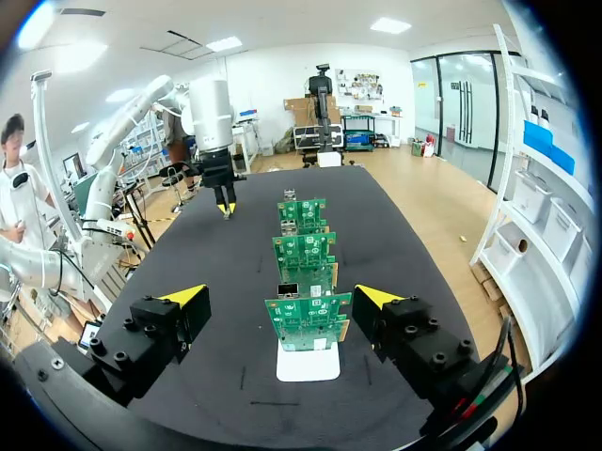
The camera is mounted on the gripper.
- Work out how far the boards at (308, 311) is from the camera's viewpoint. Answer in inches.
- 5.6 inches
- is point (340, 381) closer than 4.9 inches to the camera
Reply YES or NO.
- NO
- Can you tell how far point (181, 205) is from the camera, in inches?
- 99.1 inches
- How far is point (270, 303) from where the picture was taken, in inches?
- 5.4 inches
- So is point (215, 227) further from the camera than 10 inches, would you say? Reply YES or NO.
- YES
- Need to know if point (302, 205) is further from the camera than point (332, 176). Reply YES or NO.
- NO
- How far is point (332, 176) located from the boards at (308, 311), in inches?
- 24.4 inches
